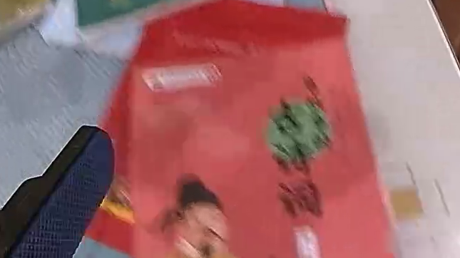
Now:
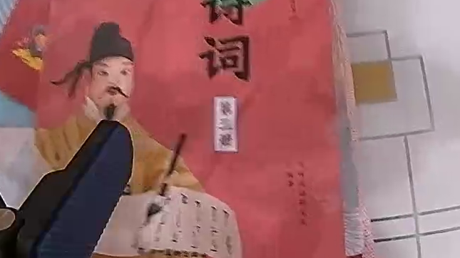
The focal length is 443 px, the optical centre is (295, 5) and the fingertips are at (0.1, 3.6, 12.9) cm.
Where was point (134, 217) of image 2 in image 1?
out of view
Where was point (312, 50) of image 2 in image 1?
[365, 190]
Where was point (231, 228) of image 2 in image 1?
out of view
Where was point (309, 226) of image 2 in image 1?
out of view
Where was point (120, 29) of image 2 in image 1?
[202, 182]
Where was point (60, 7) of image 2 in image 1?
[140, 164]
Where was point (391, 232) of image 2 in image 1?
out of view
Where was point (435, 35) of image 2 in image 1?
[444, 162]
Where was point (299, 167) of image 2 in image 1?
out of view
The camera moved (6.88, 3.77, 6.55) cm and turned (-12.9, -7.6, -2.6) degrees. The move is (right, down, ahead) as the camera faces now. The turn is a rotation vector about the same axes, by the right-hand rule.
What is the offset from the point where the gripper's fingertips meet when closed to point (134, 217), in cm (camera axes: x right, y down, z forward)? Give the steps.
Match in image 1: out of view, so can't triangulate
Depth by eye: about 18.3 cm
Right of the camera: about -7.7 cm
Down from the camera: about 10.1 cm
Offset = (right, down, depth) - fingertips = (-7.7, 10.1, 18.3) - (0.1, 3.6, 12.9) = (-7.8, 6.5, 5.4) cm
Would closing now pinch that exact spot? no
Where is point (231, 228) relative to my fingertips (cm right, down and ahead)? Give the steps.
Match in image 1: out of view, so can't triangulate
Depth by eye: about 17.9 cm
Right of the camera: about -2.9 cm
Down from the camera: about 10.0 cm
Offset = (right, down, depth) - fingertips = (-2.9, 10.0, 17.9) - (0.1, 3.6, 12.9) = (-3.0, 6.4, 5.0) cm
Would closing now pinch that exact spot? no
